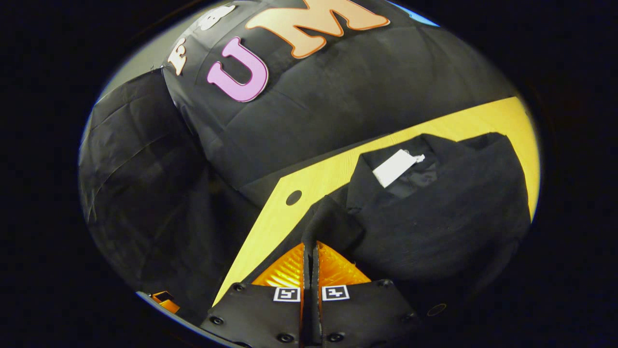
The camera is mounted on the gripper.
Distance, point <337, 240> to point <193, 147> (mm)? 806
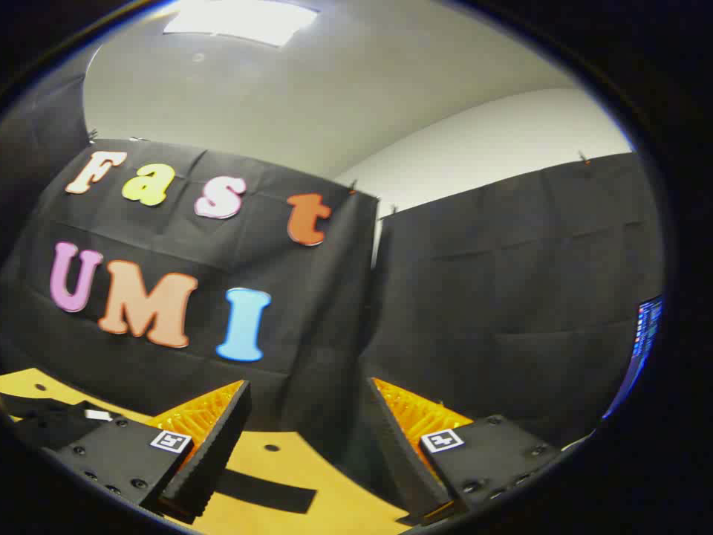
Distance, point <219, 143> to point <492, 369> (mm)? 2851
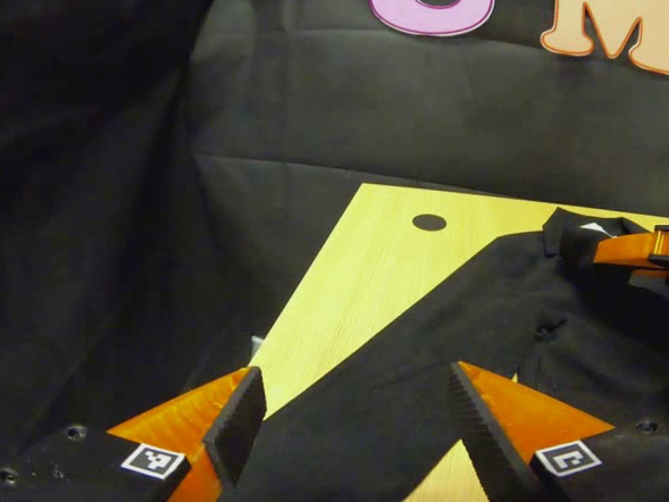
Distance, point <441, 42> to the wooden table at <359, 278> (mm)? 534
